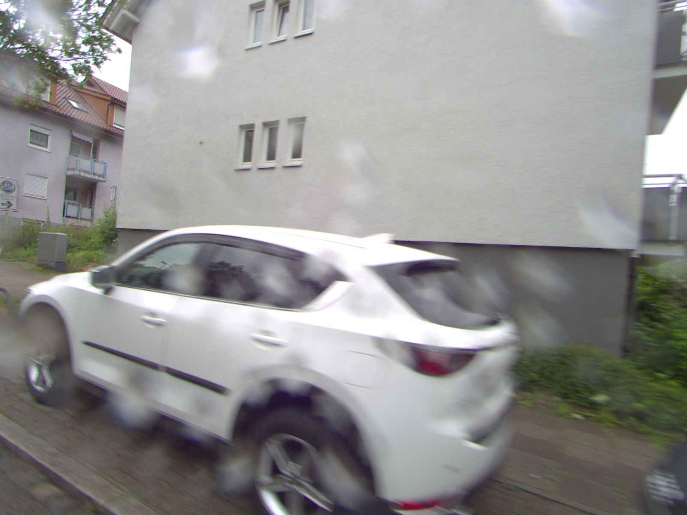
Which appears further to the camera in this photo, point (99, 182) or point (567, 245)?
point (99, 182)

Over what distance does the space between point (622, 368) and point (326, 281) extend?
4.72 metres

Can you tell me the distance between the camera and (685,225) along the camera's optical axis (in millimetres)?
6625

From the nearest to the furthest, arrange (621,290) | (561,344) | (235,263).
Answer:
(235,263) → (561,344) → (621,290)

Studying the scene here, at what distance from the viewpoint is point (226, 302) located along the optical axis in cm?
261

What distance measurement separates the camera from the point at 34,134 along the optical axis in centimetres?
2398

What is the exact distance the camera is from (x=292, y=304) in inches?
94.2

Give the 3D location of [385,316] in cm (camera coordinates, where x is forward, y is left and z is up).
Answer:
(217, -21, -29)

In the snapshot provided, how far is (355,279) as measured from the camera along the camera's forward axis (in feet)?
7.49

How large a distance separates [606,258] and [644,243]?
1099 millimetres

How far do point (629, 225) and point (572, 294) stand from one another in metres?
1.18

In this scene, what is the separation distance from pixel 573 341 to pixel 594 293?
0.73 meters

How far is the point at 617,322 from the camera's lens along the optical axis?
623cm

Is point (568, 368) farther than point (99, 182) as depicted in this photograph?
No

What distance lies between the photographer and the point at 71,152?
26851mm

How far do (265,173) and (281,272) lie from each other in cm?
710

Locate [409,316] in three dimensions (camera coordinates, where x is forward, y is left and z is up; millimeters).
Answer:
(2135, -324, -284)

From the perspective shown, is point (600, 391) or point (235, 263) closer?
point (235, 263)

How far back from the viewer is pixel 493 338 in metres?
2.24

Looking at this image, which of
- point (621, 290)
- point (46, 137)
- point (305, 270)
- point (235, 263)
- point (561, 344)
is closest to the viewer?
point (305, 270)

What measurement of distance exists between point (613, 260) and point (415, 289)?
5430 millimetres

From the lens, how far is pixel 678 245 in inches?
264

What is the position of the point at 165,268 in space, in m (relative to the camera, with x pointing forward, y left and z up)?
(2.99, 1.29, -0.08)
